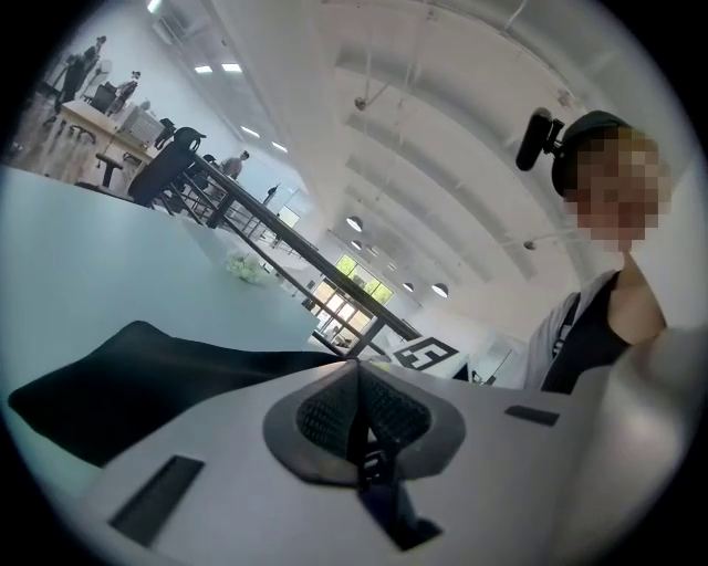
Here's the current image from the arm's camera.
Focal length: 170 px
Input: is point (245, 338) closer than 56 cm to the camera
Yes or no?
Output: yes
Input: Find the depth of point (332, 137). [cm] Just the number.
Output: 304.6
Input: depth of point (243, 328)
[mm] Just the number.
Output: 386
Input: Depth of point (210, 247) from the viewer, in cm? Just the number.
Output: 57.8
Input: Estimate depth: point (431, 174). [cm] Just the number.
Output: 273.6
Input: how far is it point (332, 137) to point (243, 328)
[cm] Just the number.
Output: 430.7
